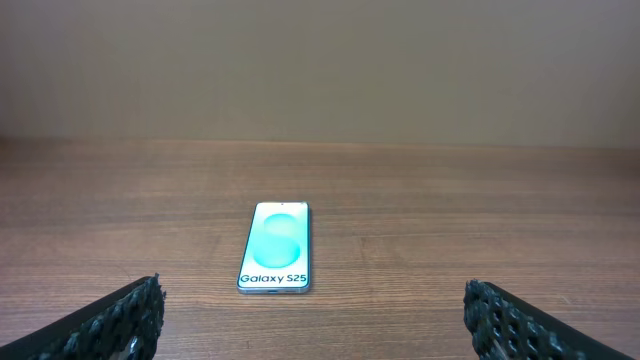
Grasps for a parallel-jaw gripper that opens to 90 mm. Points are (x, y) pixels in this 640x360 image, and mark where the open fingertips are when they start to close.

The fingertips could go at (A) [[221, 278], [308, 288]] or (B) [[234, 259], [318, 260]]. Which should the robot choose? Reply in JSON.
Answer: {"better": "B", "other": "off_balance"}

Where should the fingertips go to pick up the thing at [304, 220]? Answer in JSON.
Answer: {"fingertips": [[238, 243], [318, 243]]}

